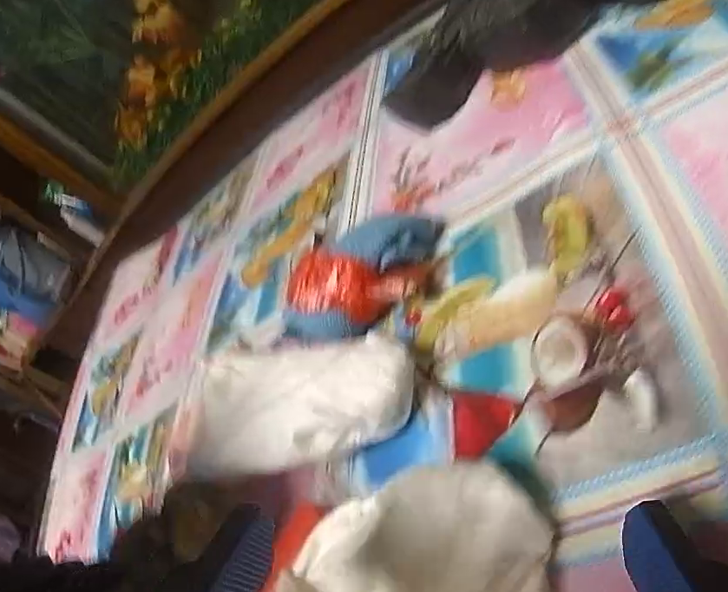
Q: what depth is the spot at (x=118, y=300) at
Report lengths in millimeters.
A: Maybe 642 millimeters.
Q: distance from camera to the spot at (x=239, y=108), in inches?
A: 48.0 inches, roughly.
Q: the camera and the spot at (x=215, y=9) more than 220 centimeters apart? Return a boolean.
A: false
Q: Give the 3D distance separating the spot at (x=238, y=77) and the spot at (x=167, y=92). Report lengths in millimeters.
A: Close to 214 millimeters.
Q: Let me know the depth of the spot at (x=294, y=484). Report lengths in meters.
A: Depth: 0.215 meters.
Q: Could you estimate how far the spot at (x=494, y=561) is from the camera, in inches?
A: I'd say 4.8 inches.
